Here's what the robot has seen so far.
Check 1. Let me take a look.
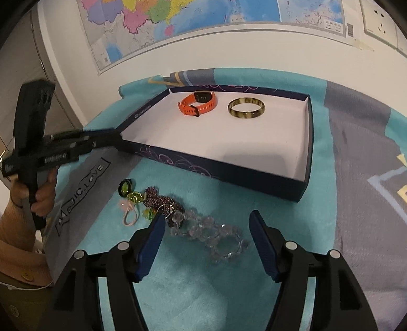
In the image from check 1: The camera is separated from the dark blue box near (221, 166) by 150 millimetres.
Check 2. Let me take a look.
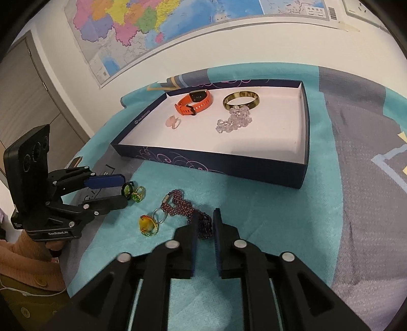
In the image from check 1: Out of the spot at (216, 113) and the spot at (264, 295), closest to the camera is the spot at (264, 295).
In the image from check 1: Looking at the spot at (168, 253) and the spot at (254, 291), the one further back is the spot at (168, 253).
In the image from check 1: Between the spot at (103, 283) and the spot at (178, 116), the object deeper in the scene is the spot at (178, 116).
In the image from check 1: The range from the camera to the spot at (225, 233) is 129 millimetres.
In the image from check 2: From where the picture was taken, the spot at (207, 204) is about 143 millimetres away.
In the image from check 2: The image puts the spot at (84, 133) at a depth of 1101 millimetres.
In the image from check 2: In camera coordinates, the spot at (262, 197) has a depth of 128 millimetres.
